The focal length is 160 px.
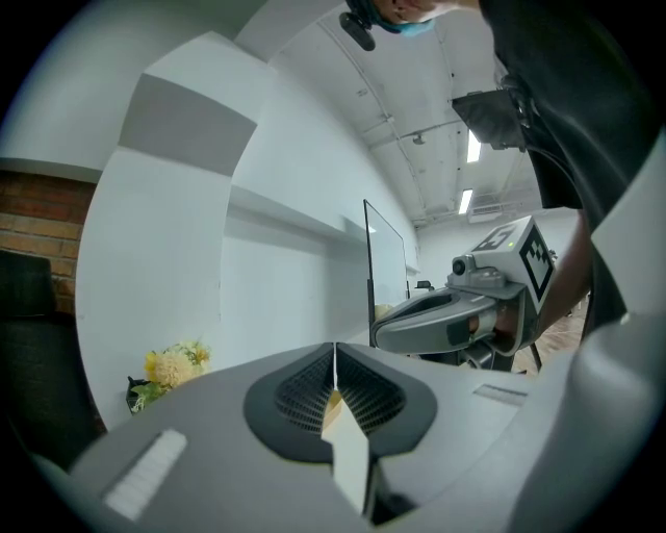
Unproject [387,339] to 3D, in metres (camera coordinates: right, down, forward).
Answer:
(0.041, 0.057, 0.110)

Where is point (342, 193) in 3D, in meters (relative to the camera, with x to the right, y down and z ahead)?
(0.069, -0.553, 1.143)

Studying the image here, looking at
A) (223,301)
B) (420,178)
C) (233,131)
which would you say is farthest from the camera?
(420,178)

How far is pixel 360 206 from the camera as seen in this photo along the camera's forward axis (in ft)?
4.46

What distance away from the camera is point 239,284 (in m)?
0.62

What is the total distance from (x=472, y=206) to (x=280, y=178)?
163.70 inches

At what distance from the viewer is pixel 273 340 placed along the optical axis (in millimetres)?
711

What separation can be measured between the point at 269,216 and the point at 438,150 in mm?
2500

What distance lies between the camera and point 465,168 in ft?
6.38

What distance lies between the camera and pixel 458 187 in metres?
2.43

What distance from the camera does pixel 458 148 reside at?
160.9cm

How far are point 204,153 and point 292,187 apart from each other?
44.0 cm

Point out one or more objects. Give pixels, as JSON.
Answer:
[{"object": "container", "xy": [332, 405]}]

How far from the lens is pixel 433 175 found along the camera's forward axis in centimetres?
220.5

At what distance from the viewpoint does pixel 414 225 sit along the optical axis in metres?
3.75

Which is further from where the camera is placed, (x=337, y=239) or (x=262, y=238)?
(x=337, y=239)

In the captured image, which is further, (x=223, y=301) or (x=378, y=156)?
(x=378, y=156)

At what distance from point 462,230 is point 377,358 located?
4.61 meters
